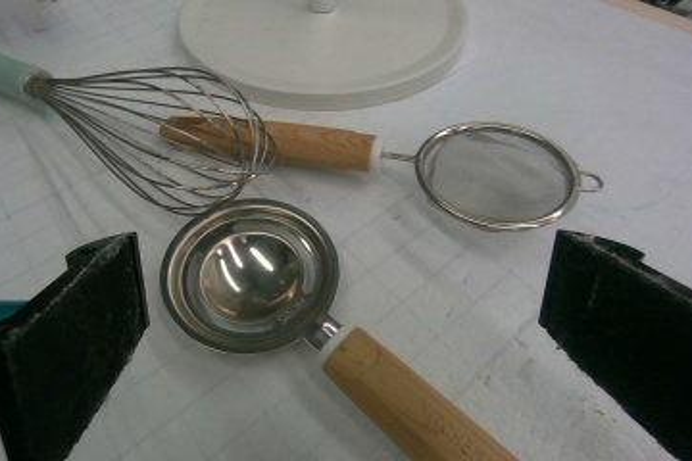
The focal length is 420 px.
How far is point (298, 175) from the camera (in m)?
0.216
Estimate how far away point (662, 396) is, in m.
0.066
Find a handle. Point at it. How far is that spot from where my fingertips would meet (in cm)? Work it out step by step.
Where the fingertips would meet: at (331, 261), depth ≈ 11.2 cm
Handle: at (429, 427), depth ≈ 12.7 cm
Forward = object depth - fingertip depth = 12.7 - 11.2 = 1.5 cm
Right of the fingertips ≈ 3.1 cm
Down from the fingertips ≈ 5.2 cm
Total distance = sqrt(forward^2 + right^2 + down^2) = sqrt(1.5^2 + 3.1^2 + 5.2^2) = 6.2 cm
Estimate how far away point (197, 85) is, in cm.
26.7
